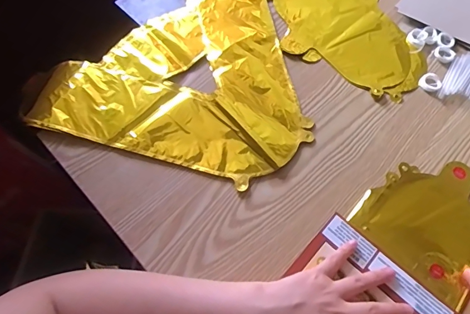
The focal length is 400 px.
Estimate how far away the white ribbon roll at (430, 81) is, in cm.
55.2
